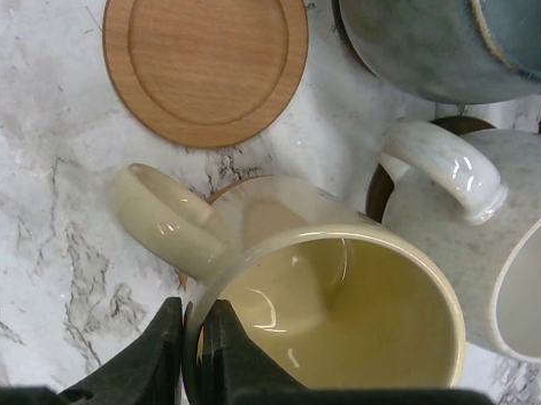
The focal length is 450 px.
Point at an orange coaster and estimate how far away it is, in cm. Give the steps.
Location: (207, 47)
Edge pixels: (106, 60), (304, 60)
Size in pixels = 304 - 106 = 198 px
Actual size: about 8.8 cm
Distance = focal length * actual size / size in pixels = 450 * 8.8 / 198 = 20.0 cm
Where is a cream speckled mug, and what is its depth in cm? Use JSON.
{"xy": [489, 201], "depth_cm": 16.3}
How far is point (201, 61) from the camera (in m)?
0.20
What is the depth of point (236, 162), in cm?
22.4
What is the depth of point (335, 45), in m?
0.21
